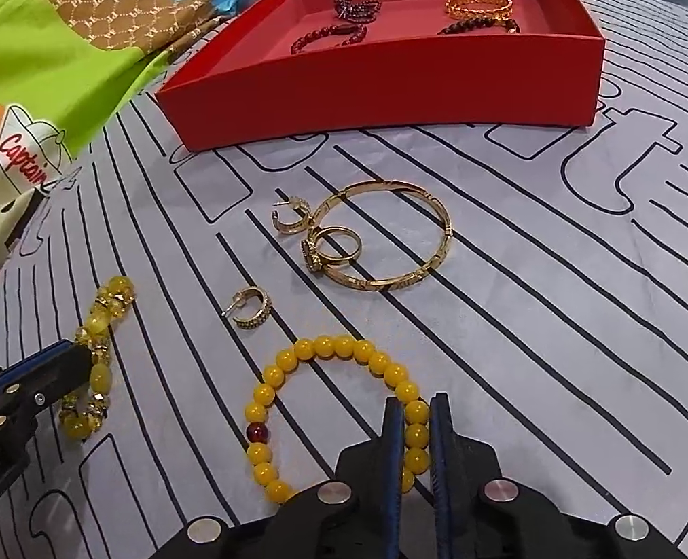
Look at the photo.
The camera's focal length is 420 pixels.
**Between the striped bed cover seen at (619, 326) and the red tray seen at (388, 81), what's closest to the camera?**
the striped bed cover

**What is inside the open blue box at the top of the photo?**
The open box is red rather than blue, and it contains several bracelets.

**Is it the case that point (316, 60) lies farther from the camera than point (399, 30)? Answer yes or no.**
no

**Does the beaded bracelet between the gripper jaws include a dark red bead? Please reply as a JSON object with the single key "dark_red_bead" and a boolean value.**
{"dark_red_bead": true}

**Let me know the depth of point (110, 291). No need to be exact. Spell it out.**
nineteen centimetres

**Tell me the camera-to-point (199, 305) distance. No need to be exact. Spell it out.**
eighteen centimetres

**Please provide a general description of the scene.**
Several pieces of jewellery are laid out on a pale fabric printed with black lines, including beaded bracelets and gold-coloured items. An open red box holding more jewellery stands behind them, and bright green fabric is visible at the upper left. Dark gripper jaws reach in from the bottom, with another dark device at the left edge.

